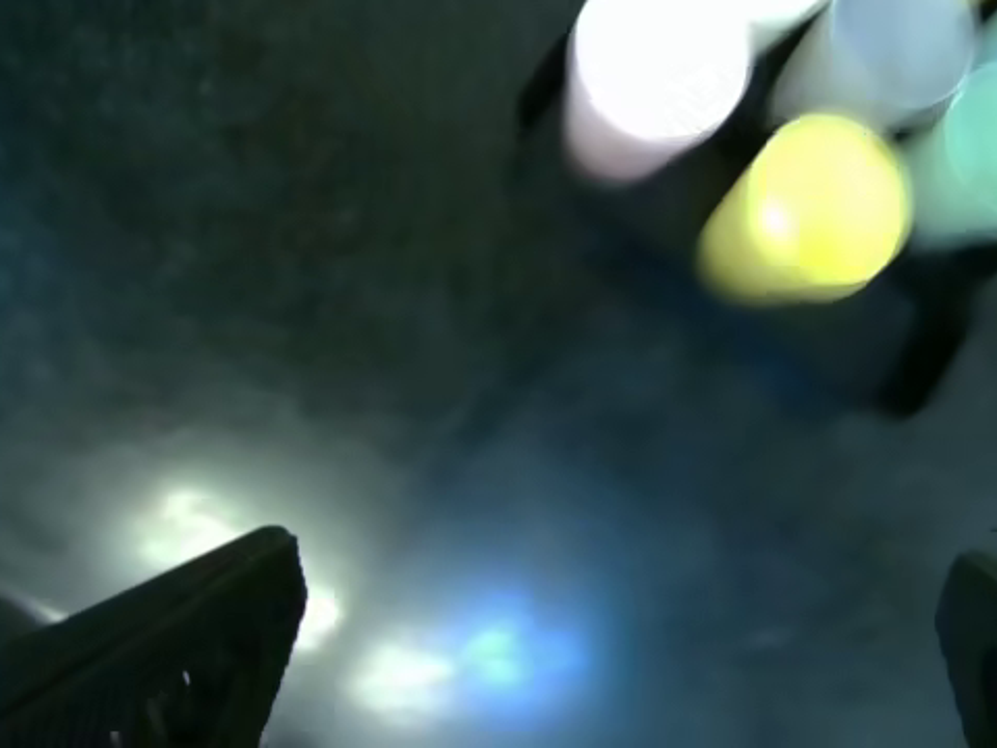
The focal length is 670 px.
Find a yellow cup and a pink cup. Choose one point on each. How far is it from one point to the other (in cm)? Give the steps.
Yellow cup: at (809, 198), depth: about 28.5 cm
Pink cup: at (651, 75), depth: about 27.4 cm
Offset in the image plane: about 8.3 cm
Depth offset = 28.5 - 27.4 = 1.1 cm
Total distance = sqrt(offset in the image plane^2 + depth offset^2) = sqrt(8.3^2 + 1.1^2) = 8.4 cm
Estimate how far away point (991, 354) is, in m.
0.43
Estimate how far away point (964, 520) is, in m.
0.41
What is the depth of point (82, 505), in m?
0.30
